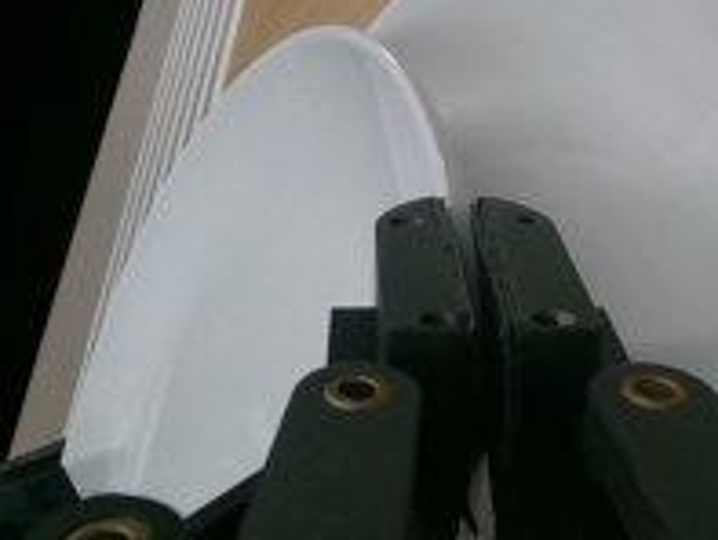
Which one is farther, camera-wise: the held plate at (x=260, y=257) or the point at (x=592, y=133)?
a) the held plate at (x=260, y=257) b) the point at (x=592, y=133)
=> a) the held plate at (x=260, y=257)
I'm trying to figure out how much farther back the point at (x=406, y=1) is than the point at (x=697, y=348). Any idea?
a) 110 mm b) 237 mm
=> a) 110 mm
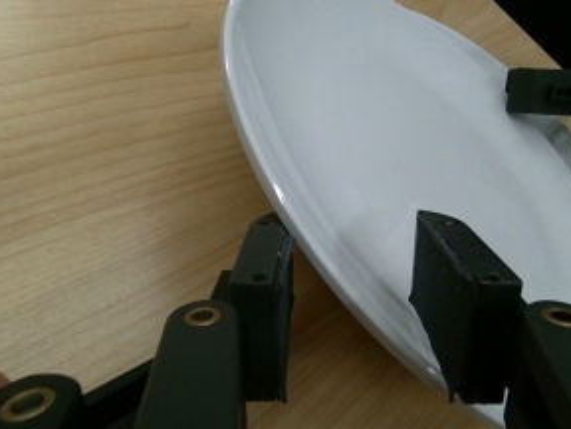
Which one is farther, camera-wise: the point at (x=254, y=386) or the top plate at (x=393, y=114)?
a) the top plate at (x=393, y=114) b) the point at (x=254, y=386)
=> a) the top plate at (x=393, y=114)
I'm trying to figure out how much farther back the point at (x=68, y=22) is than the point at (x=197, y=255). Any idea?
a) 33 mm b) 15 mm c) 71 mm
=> a) 33 mm
